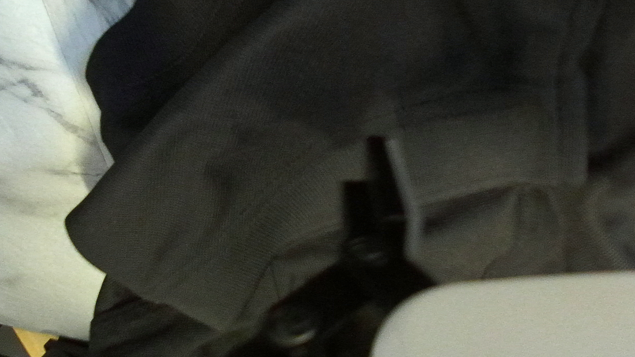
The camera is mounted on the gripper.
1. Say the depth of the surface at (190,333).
20.6 cm
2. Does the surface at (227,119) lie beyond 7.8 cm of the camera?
yes
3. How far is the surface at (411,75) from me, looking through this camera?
16.2 cm
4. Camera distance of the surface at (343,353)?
10.4 cm
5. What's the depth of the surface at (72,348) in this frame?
34.4 cm
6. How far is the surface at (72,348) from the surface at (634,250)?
32.6 cm
